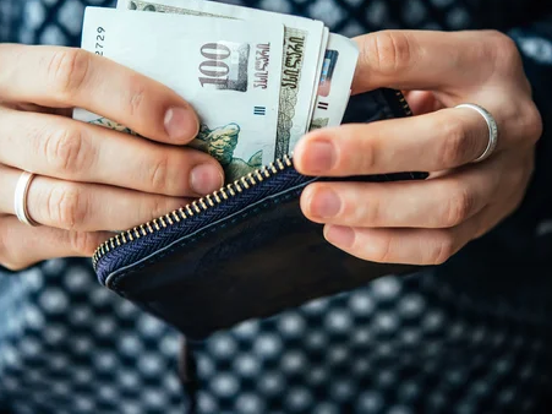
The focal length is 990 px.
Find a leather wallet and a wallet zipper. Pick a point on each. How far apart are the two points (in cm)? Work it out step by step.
Leather wallet: pixel (242, 248), depth ≈ 36.3 cm
Wallet zipper: pixel (205, 201), depth ≈ 34.6 cm
Gap in the image plane ≈ 2.2 cm
Depth gap = 36.3 − 34.6 = 1.7 cm
Straight-line distance = √(gap in the image plane² + depth gap²) = √(2.2² + 1.7²) = 2.8 cm
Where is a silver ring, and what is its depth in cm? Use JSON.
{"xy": [488, 127], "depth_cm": 36.0}
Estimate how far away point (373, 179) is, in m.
0.35
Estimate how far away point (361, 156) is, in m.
0.33
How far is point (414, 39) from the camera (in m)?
0.35
